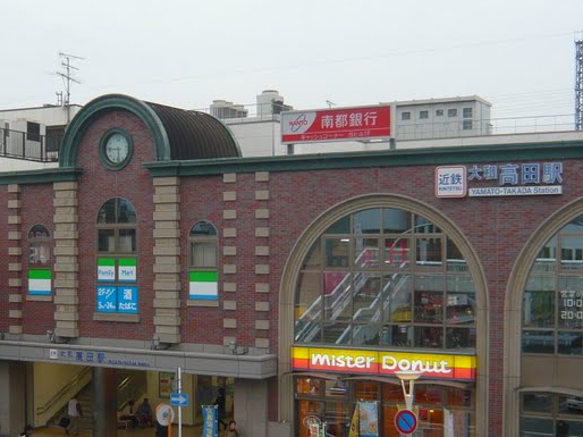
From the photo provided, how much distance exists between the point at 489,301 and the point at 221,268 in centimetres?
816

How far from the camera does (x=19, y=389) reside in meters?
32.5

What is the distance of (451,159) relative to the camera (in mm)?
24457

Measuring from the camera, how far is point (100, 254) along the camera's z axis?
3019 centimetres

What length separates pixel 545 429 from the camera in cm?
2297

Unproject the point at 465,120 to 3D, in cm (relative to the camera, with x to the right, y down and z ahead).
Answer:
(687, -382, 3750)

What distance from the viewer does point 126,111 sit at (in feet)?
97.4

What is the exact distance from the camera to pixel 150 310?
28995mm

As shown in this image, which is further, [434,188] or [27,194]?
[27,194]

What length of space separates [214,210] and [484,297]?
8629 millimetres

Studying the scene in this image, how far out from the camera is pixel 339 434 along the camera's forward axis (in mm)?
26089

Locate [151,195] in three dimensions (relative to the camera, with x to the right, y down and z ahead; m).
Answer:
(-4.33, -0.69, 29.14)

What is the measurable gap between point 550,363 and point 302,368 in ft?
22.9

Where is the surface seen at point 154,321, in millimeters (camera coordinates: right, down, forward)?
(-4207, 3178, 28734)

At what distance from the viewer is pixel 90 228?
30.5 metres

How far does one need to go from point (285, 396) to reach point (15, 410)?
36.6 ft

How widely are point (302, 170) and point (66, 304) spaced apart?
9.52 metres

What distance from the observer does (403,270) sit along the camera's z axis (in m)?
25.2

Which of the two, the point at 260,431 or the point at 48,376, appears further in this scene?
the point at 48,376

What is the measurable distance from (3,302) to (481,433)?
56.7 feet
